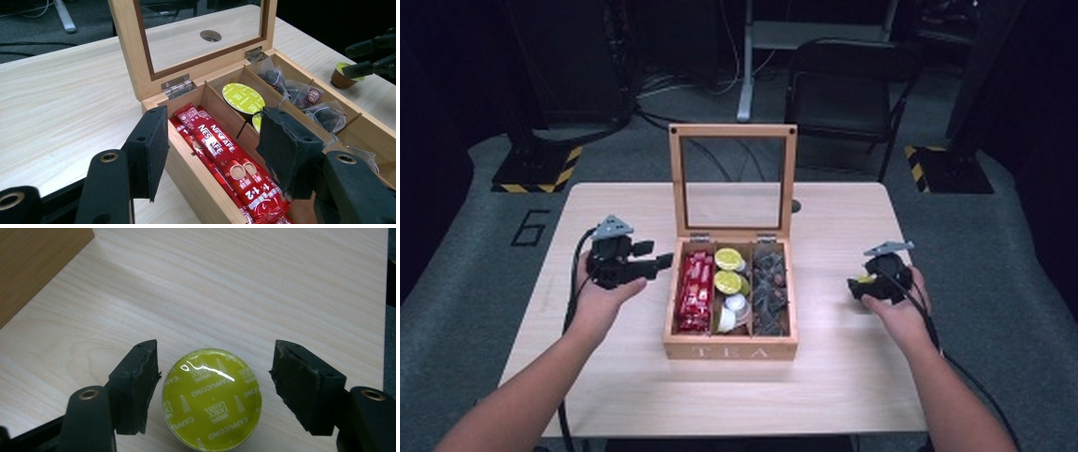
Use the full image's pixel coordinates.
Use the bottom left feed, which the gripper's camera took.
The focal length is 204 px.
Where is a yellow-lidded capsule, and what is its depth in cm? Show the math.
Location: (211, 401)
Edge pixels: (162, 400), (261, 400)
Span in pixels = 261 - 162 = 99 px
Real span ≈ 5.2 cm
Distance from the camera = focal length · real span / span in pixels = 204 · 5.2 / 99 = 10.7 cm
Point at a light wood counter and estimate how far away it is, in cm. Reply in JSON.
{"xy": [260, 288], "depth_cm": 18.2}
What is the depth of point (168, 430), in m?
0.126
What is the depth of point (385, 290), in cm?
19.8
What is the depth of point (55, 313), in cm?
15.2
